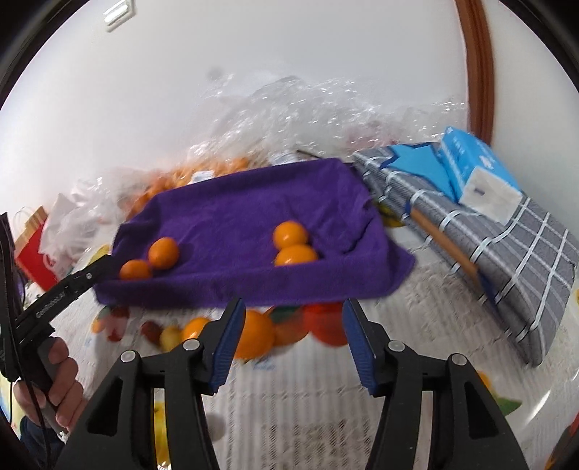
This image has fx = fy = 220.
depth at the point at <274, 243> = 24.4 centimeters
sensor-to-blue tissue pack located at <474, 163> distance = 17.3 centimeters
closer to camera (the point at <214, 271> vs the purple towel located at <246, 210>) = the point at <214, 271>
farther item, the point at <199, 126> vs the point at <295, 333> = the point at <199, 126>
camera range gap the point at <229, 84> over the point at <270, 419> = 23.1 centimeters
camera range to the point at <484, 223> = 18.5 centimeters
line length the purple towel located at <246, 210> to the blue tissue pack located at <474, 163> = 30.0 centimeters
